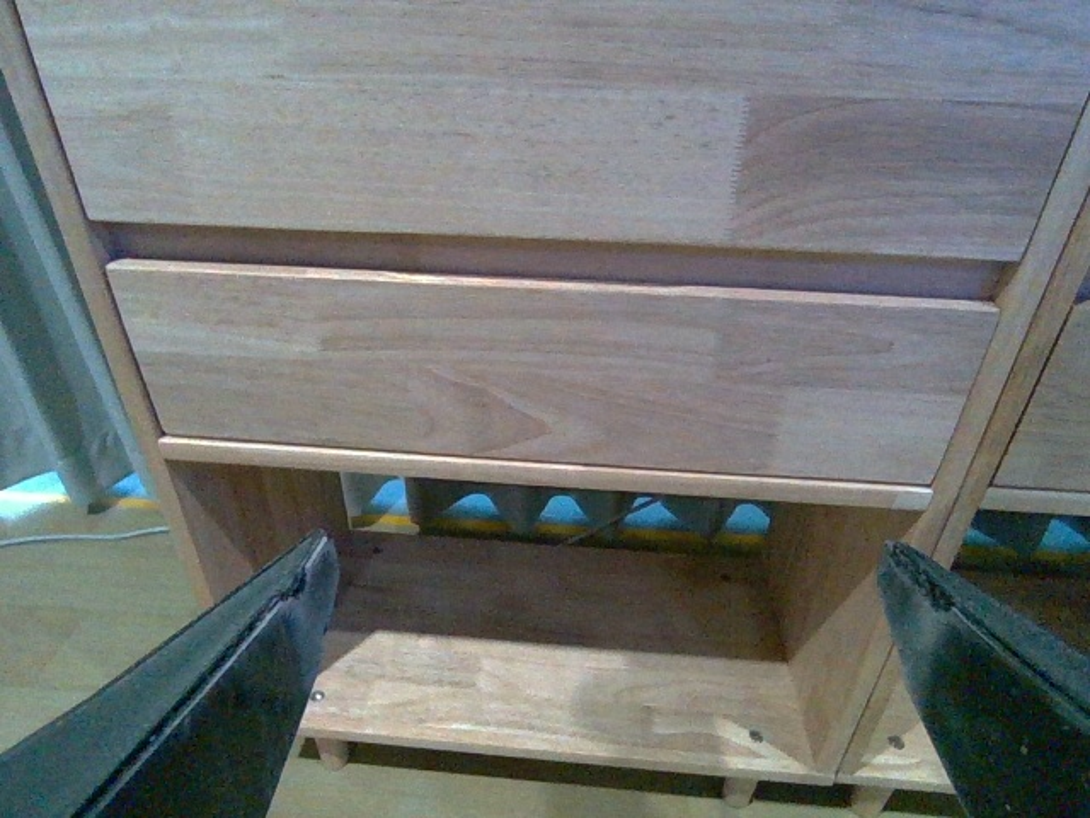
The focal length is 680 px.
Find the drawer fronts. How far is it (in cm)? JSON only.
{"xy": [545, 365], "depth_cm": 43.0}
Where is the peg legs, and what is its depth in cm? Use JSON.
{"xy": [332, 750], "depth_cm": 73.8}
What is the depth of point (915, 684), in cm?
9.2
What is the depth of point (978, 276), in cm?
38.3
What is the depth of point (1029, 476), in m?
0.45
